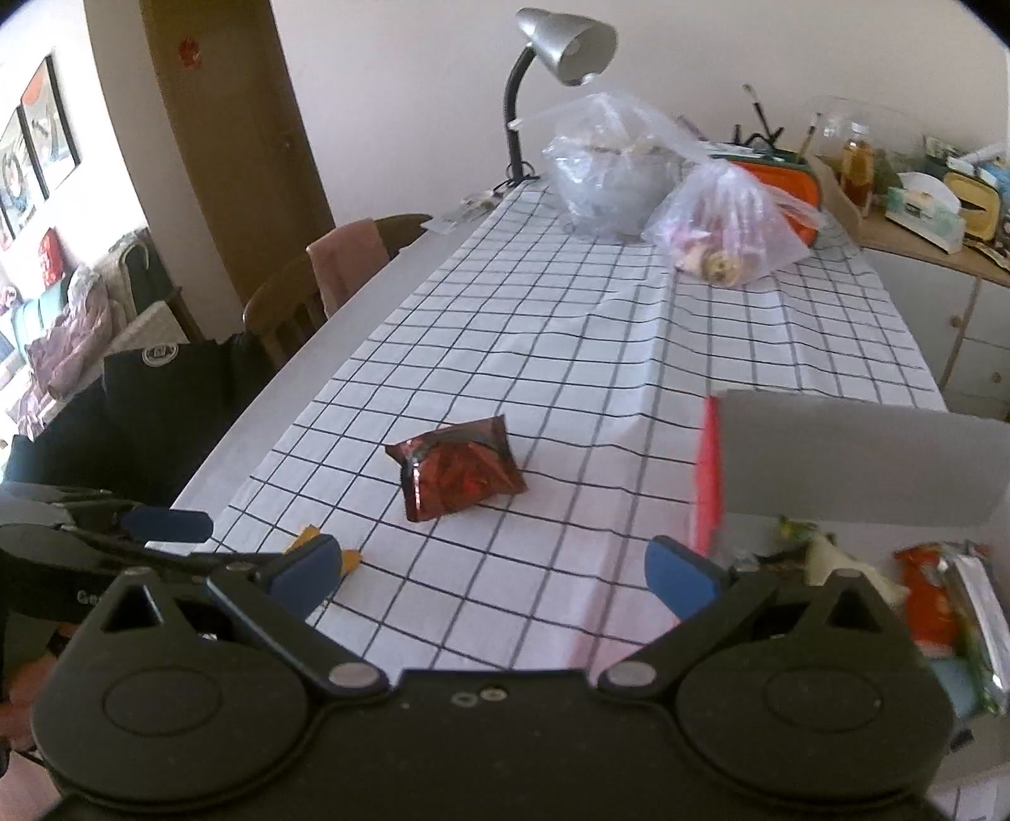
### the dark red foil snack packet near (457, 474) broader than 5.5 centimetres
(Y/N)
Y

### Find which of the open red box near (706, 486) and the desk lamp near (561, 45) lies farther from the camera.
Probably the desk lamp.

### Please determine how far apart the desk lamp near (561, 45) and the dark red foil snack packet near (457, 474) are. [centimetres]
That's roughly 67 centimetres.

